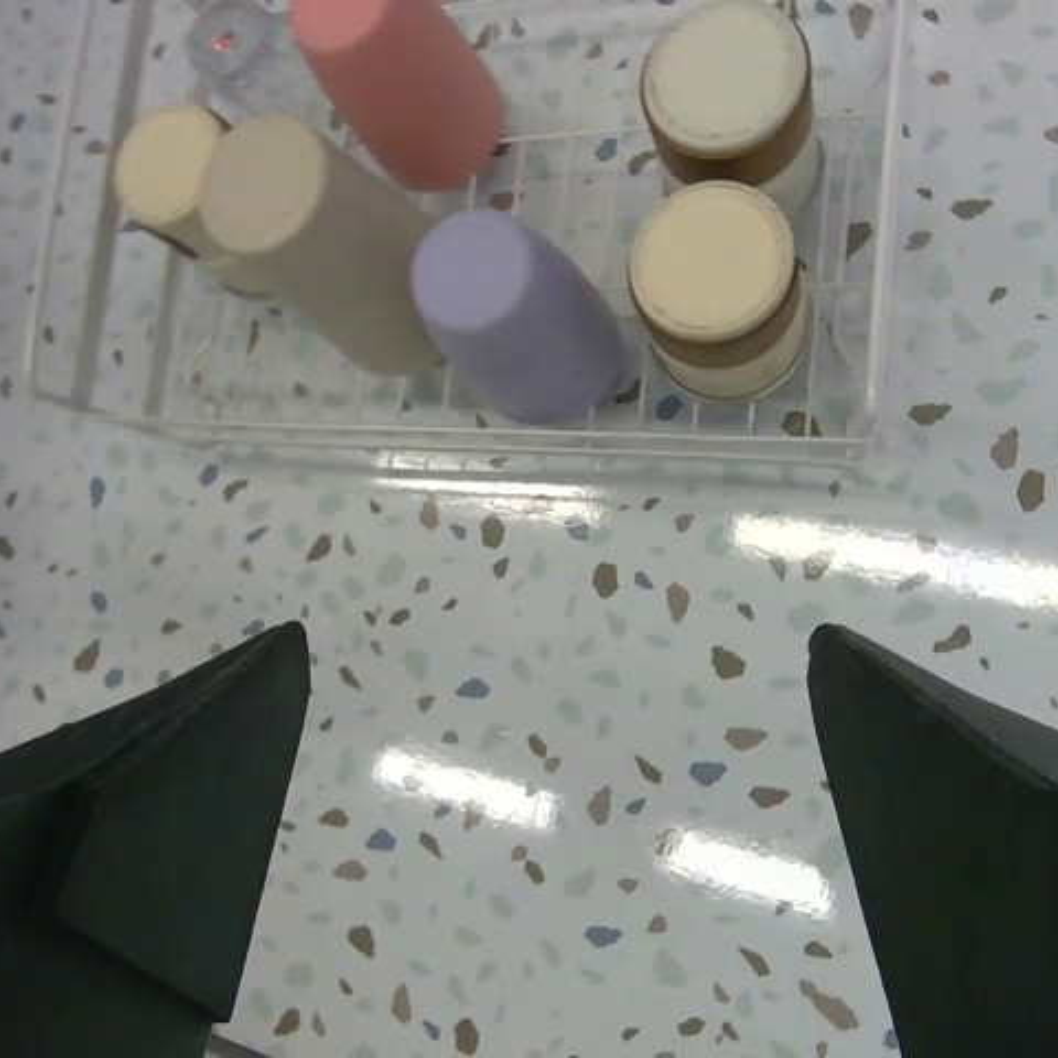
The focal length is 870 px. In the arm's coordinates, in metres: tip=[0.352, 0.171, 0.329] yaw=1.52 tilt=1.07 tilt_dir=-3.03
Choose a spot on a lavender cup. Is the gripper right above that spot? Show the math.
Lavender cup: pixel (510, 309)
Spot straight below the gripper: (739, 676)
Offset right in the picture ≈ -0.067 m
Offset up in the picture ≈ 0.139 m
Picture right, in the arm's axes = (cos(yaw), sin(yaw)) = (cos(1.52), sin(1.52)) = (0.051, 0.999)
Picture up, in the arm's axes = (-sin(yaw), cos(yaw)) = (-0.999, 0.051)
Move = offset right × picture right + offset up × picture up = -0.067 × (0.051, 0.999) + 0.139 × (-0.999, 0.051) = (-0.142, -0.060) m
Target = tip + move = (0.352, 0.171) + (-0.142, -0.060) = (0.210, 0.111) m
Distance to move = √((-0.142)² + (-0.060)²) = 0.154 m
Lined up (within 0.02 m)? 0.154 ≥ 0.02, so no
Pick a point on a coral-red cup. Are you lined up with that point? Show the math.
Coral-red cup: pixel (397, 67)
Spot straight below the gripper: (739, 676)
Offset right in the picture ≈ -0.128 m
Offset up in the picture ≈ 0.269 m
Picture right, in the arm's axes = (cos(yaw), sin(yaw)) = (cos(1.52), sin(1.52)) = (0.051, 0.999)
Picture up, in the arm's axes = (-sin(yaw), cos(yaw)) = (-0.999, 0.051)
Move = offset right × picture right + offset up × picture up = -0.128 × (0.051, 0.999) + 0.269 × (-0.999, 0.051) = (-0.275, -0.114) m
Target = tip + move = (0.352, 0.171) + (-0.275, -0.114) = (0.077, 0.057) m
Distance to move = √((-0.275)² + (-0.114)²) = 0.298 m
Lined up (within 0.02 m)? 0.298 ≥ 0.02, so no
